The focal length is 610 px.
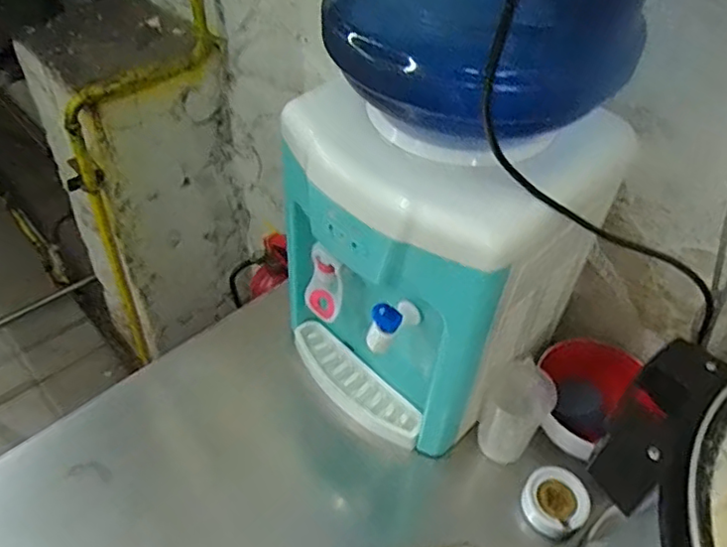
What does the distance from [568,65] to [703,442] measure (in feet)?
0.926

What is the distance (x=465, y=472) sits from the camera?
787 mm

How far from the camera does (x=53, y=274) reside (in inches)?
71.37

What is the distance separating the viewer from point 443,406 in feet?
2.207

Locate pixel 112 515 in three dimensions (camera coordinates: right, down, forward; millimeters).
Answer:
(-270, 260, 668)

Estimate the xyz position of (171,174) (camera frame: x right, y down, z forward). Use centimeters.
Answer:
(-39.5, -20.4, 124.6)

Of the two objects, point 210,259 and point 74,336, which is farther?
point 74,336

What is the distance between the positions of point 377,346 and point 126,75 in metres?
0.711

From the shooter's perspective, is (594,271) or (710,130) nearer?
(710,130)

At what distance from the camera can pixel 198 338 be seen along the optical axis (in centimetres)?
83.6

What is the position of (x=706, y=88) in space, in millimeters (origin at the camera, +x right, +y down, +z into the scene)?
(312, -168, 550)

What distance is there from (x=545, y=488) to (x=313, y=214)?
402 millimetres

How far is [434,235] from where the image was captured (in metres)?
0.495

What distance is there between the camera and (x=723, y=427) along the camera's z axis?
0.428 metres

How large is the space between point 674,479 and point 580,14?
324 millimetres

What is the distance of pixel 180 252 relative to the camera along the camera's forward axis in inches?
54.48

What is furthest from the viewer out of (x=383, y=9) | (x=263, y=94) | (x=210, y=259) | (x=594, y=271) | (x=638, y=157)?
(x=210, y=259)

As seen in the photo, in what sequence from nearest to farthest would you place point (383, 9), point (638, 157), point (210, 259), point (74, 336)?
point (383, 9) < point (638, 157) < point (210, 259) < point (74, 336)

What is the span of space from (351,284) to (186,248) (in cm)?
80.1

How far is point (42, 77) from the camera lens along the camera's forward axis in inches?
43.98

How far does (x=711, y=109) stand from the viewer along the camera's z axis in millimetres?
555

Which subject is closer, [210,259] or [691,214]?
[691,214]

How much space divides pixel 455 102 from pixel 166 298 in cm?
110.6
